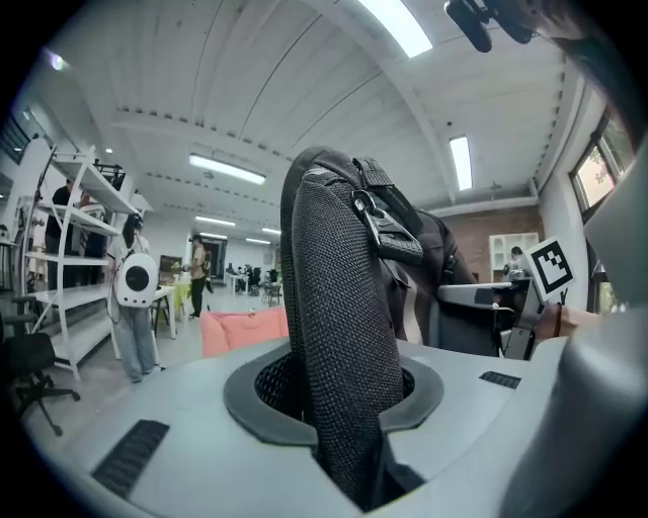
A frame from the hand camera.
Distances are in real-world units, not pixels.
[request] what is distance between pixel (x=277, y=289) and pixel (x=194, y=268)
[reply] 2585 millimetres.
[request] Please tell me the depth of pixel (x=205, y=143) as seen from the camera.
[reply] 1445 millimetres.
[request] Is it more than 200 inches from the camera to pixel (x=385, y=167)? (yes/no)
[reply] No.
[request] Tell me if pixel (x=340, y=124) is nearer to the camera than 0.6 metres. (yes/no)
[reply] No.
